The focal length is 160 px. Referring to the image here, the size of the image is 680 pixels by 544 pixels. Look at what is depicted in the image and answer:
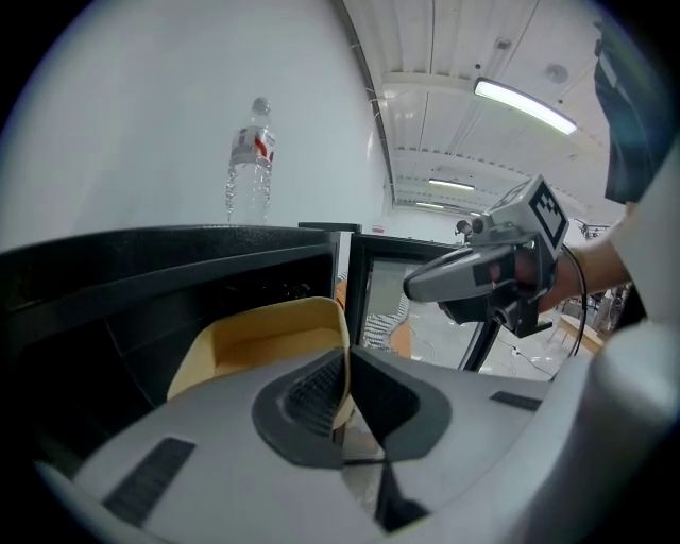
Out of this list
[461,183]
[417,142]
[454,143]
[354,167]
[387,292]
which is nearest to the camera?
[387,292]

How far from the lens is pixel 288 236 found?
0.509 feet

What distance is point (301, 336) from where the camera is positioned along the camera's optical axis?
15.3 cm

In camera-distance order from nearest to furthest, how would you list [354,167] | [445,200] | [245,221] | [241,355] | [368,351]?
1. [368,351]
2. [241,355]
3. [245,221]
4. [354,167]
5. [445,200]

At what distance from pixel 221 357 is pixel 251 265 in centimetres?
13.1

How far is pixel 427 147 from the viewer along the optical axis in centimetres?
247.6

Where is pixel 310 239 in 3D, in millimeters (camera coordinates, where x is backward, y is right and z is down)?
(-199, -41, -38)

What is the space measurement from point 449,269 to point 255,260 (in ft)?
0.534

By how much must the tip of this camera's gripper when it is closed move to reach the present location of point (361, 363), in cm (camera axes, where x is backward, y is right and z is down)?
(2.0, 0.4, 0.4)

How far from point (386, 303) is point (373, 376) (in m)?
0.238

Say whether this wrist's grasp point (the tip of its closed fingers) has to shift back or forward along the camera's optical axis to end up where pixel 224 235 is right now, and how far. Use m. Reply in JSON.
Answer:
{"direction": "back", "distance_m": 0.022}

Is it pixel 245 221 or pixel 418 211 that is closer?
pixel 245 221

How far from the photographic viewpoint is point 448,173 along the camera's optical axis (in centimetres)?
323.3

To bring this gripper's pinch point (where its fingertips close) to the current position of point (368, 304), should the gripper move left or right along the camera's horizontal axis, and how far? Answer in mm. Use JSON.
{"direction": "right", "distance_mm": 40}

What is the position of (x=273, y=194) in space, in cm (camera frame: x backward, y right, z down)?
(-56.4, -27.0, -29.3)

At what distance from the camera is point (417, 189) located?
170.22 inches

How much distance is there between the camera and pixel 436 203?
457.3cm

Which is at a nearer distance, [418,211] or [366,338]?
[366,338]

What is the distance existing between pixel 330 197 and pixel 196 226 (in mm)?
1094

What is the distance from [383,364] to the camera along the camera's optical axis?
79 millimetres

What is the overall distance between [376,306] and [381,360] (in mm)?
228

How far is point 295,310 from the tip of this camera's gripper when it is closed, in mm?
70

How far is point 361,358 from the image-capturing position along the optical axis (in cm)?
9.0

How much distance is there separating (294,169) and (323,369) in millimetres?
792

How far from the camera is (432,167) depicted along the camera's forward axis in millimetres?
3200

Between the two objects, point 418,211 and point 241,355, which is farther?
point 418,211

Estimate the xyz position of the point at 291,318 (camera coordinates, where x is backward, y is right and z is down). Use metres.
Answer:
(-0.153, -0.051, 0.049)
